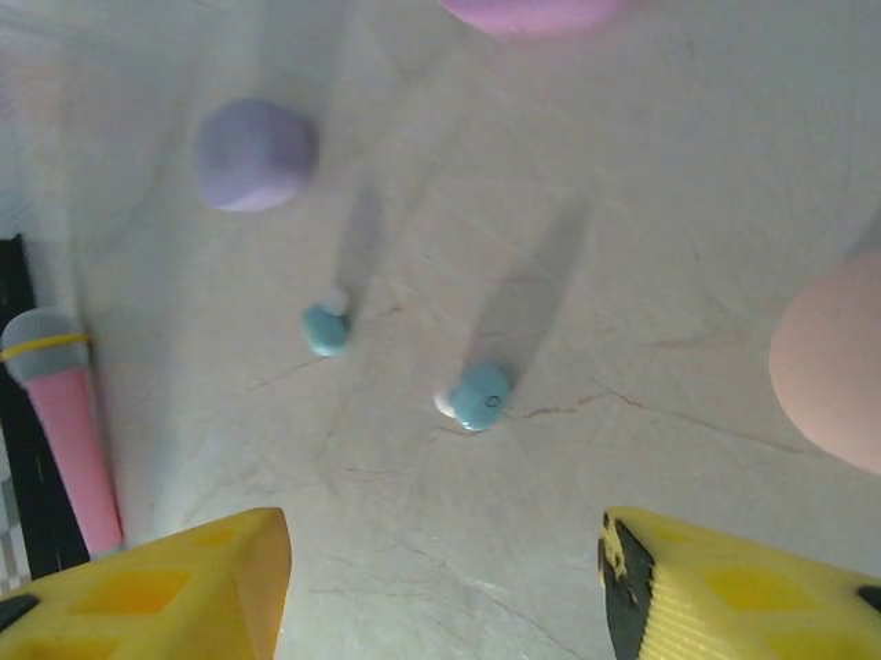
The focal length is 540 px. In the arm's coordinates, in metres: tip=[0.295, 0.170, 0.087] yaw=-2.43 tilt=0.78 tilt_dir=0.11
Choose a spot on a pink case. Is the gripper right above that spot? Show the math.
Pink case: at (833, 365)
Going straight down, the gripper lands at: (611, 444)
Error right in the image: about 0.051 m
Error up in the image: about 0.027 m
Image right, in the arm's axes = (cos(yaw), sin(yaw)) = (cos(-2.43), sin(-2.43)) = (-0.757, -0.653)
Image up, in the arm's axes = (-sin(yaw), cos(yaw)) = (0.653, -0.757)
Move = error right * image right + error up * image up = 0.051 * (-0.757, -0.653) + 0.027 * (0.653, -0.757) = (-0.021, -0.054) m
New position = tip + move = (0.295, 0.170) + (-0.021, -0.054) = (0.274, 0.116) m
Distance to move = sqrt((-0.021)^2 + (-0.054)^2) = 0.058 m
Lined up (within 0.02 m)? 0.058 >= 0.02, so no
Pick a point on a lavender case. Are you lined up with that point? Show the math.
Lavender case: at (255, 151)
Going straight down, the gripper lands at: (611, 444)
Error right in the image: about -0.126 m
Error up in the image: about 0.098 m
Image right, in the arm's axes = (cos(yaw), sin(yaw)) = (cos(-2.43), sin(-2.43)) = (-0.757, -0.653)
Image up, in the arm's axes = (-sin(yaw), cos(yaw)) = (0.653, -0.757)
Move = error right * image right + error up * image up = -0.126 * (-0.757, -0.653) + 0.098 * (0.653, -0.757) = (0.159, 0.008) m
New position = tip + move = (0.295, 0.170) + (0.159, 0.008) = (0.454, 0.178) m
Distance to move = sqrt(0.159^2 + 0.008^2) = 0.159 m
Lined up (within 0.02 m)? 0.159 >= 0.02, so no
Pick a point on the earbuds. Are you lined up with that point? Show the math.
Earbuds: at (326, 329)
Going straight down, the gripper lands at: (611, 444)
Error right in the image: about -0.107 m
Error up in the image: about 0.030 m
Image right, in the arm's axes = (cos(yaw), sin(yaw)) = (cos(-2.43), sin(-2.43)) = (-0.757, -0.653)
Image up, in the arm's axes = (-sin(yaw), cos(yaw)) = (0.653, -0.757)
Move = error right * image right + error up * image up = -0.107 * (-0.757, -0.653) + 0.030 * (0.653, -0.757) = (0.101, 0.047) m
New position = tip + move = (0.295, 0.170) + (0.101, 0.047) = (0.396, 0.217) m
Distance to move = sqrt(0.101^2 + 0.047^2) = 0.111 m
Lined up (within 0.02 m)? 0.111 >= 0.02, so no
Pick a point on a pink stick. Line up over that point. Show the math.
Pink stick: at (69, 433)
Going straight down, the gripper lands at: (611, 444)
Error right in the image: about -0.386 m
Error up in the image: about -0.050 m, after correcting for the viewing angle (in raw pixels, the point is above the landing spot)
Image right, in the arm's axes = (cos(yaw), sin(yaw)) = (cos(-2.43), sin(-2.43)) = (-0.757, -0.653)
Image up, in the arm's axes = (-sin(yaw), cos(yaw)) = (0.653, -0.757)
Move = error right * image right + error up * image up = -0.386 * (-0.757, -0.653) + (-0.050) * (0.653, -0.757) = (0.260, 0.290) m
New position = tip + move = (0.295, 0.170) + (0.260, 0.290) = (0.555, 0.460) m
Distance to move = sqrt(0.260^2 + 0.290^2) = 0.389 m
Lined up to begin with (within 0.02 m)? 0.389 >= 0.02, so no
